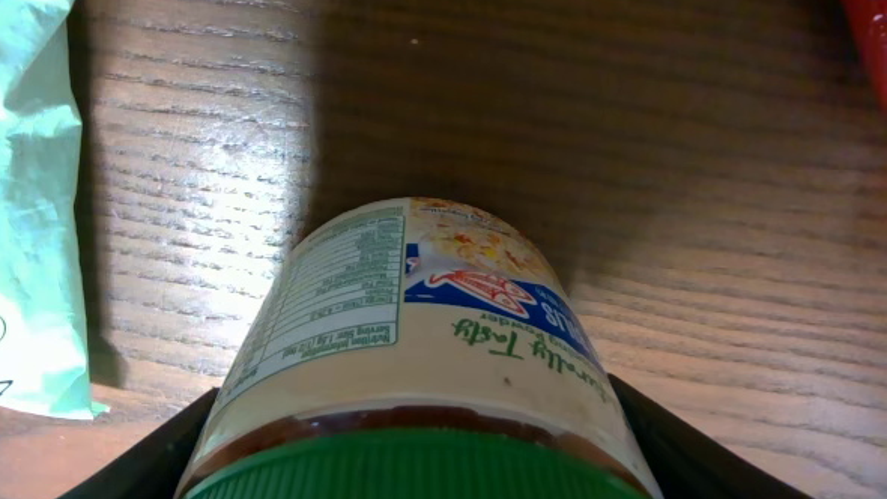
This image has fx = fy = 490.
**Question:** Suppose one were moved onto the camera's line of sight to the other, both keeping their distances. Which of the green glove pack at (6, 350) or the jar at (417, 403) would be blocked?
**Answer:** the green glove pack

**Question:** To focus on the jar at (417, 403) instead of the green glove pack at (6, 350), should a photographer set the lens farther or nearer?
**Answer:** nearer

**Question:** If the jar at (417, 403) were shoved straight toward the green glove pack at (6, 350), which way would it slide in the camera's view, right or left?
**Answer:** left

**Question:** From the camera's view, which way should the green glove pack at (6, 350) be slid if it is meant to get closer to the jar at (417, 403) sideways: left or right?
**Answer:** right

